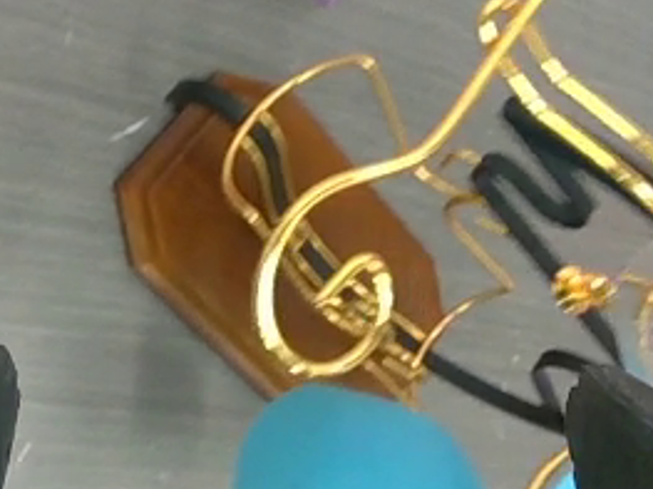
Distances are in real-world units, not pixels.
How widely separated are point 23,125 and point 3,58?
3.4cm

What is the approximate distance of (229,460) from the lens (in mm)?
541

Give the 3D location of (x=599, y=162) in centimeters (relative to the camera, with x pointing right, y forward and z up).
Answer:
(10.1, 36.5, 3.0)

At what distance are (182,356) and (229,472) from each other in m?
0.07

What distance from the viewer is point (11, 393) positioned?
0.15 m

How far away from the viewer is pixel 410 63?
61.9 cm

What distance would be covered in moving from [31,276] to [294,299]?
0.15 m

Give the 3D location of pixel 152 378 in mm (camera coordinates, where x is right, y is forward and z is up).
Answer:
(-93, 516, -71)

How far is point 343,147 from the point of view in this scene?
587 mm

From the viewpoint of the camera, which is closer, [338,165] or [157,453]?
[157,453]

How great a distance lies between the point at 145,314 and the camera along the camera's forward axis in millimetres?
514

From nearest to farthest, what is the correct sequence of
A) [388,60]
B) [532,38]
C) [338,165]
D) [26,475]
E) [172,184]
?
[26,475] < [172,184] < [338,165] < [388,60] < [532,38]

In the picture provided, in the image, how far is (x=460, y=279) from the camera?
2.094ft

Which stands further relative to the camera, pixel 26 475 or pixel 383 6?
pixel 383 6

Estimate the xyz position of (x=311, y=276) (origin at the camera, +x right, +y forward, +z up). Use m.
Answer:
(-0.009, 0.552, -0.018)

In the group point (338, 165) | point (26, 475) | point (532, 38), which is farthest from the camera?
point (532, 38)

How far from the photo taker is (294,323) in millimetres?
550

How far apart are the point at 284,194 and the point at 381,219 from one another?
75mm

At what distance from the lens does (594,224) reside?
711 millimetres

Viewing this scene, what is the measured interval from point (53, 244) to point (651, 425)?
41.2 centimetres

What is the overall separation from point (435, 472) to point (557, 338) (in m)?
0.34

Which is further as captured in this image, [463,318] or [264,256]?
[463,318]

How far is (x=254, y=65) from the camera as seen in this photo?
555mm
